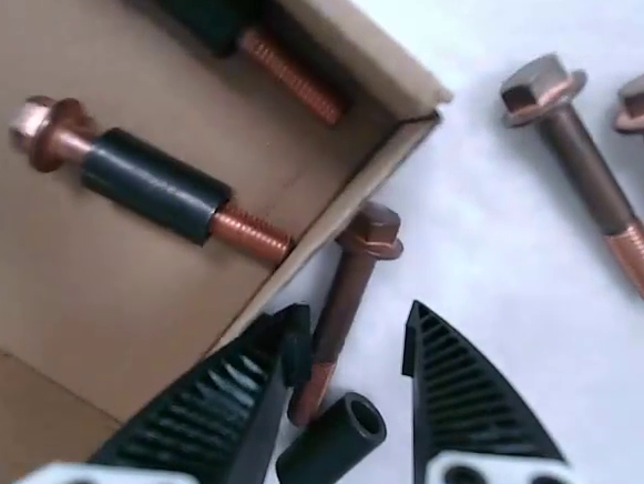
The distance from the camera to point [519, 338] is 15 cm.
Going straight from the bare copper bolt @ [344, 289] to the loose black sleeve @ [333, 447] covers 5 cm.
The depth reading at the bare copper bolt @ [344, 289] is 15 cm.
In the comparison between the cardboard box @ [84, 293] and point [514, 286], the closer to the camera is point [514, 286].
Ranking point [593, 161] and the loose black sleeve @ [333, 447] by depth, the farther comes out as the loose black sleeve @ [333, 447].
